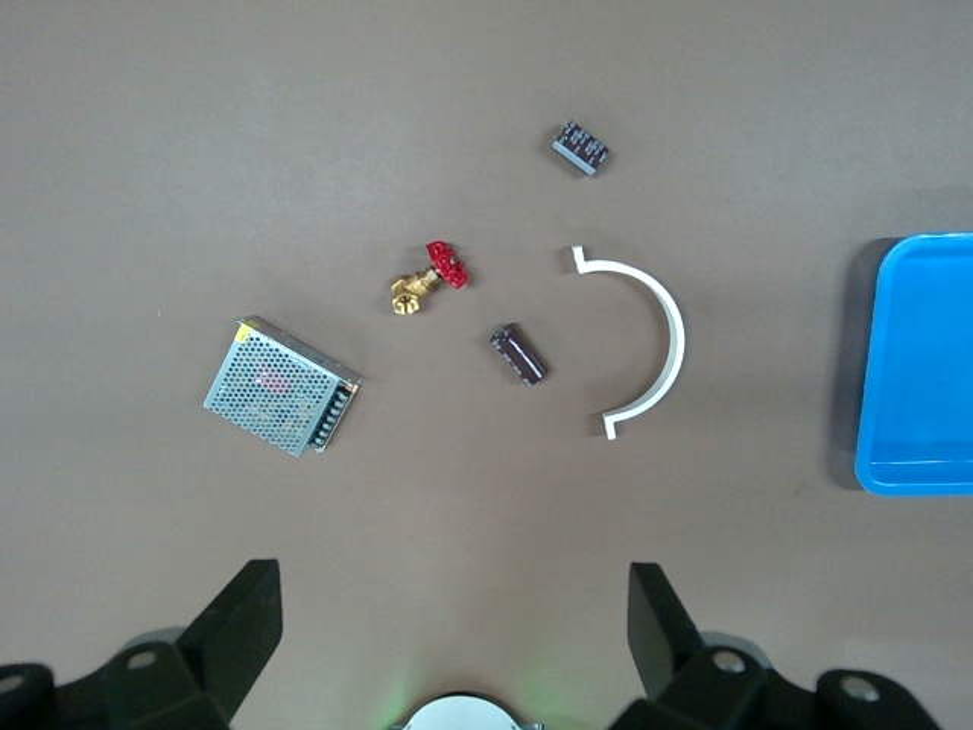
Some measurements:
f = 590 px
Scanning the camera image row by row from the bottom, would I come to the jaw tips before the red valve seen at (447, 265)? Yes.
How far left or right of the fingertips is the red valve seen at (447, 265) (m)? Left: 0.031 m.
